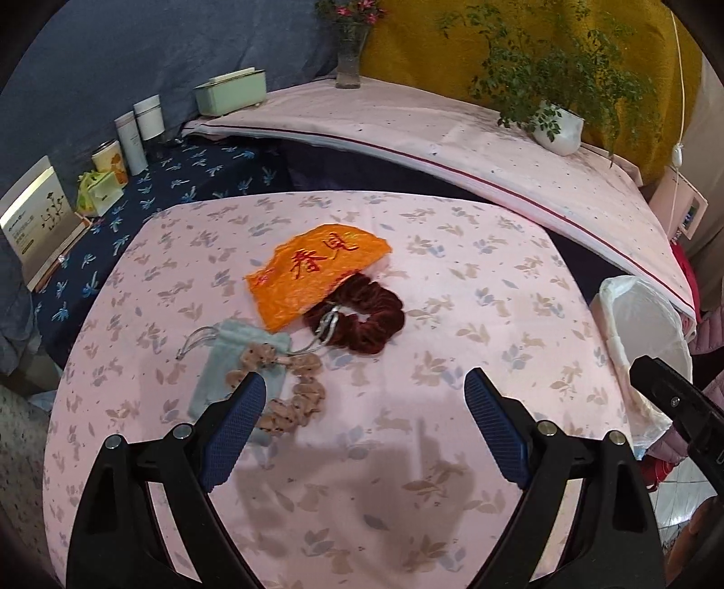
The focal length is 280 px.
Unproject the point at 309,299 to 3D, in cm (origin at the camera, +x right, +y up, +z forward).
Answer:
(-4.5, -0.4, 23.1)

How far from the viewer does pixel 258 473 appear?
6.53 inches

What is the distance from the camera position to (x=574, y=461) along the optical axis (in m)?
0.050

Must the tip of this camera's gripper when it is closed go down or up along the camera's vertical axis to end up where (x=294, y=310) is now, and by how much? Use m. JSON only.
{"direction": "up", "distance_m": 0.021}

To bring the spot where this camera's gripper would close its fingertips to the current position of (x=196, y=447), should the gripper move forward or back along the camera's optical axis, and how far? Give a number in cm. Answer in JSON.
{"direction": "back", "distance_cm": 6.7}

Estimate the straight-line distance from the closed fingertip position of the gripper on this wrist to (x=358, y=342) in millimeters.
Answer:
91

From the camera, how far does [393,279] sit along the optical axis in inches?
11.36

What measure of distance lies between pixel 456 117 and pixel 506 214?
42.6 centimetres

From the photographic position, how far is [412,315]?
0.262 meters

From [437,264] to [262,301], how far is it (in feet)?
0.625

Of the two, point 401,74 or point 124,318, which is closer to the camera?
point 124,318

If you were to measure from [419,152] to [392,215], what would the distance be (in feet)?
0.519

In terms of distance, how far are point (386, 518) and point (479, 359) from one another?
157mm

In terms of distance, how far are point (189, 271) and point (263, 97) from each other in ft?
2.181

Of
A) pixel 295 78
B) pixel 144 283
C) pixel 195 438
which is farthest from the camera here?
pixel 295 78

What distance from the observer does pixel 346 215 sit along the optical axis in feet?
1.152

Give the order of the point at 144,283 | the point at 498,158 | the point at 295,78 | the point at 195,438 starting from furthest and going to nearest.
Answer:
1. the point at 295,78
2. the point at 498,158
3. the point at 144,283
4. the point at 195,438

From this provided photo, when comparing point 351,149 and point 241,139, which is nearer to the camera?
point 351,149

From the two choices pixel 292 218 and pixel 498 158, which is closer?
pixel 292 218

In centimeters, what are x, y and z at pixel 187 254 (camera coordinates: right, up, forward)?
(-23.2, 5.2, 31.3)

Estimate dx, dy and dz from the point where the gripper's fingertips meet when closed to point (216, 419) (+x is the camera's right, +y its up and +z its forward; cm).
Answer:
(-4.8, -0.7, -5.5)

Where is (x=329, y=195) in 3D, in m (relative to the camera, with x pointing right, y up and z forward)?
(-0.048, 0.143, 0.384)

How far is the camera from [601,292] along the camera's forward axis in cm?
27.4

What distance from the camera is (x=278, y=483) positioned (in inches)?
6.42

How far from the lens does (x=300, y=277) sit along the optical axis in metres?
0.236

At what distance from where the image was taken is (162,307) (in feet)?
0.847

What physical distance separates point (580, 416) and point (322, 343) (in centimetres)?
25.6
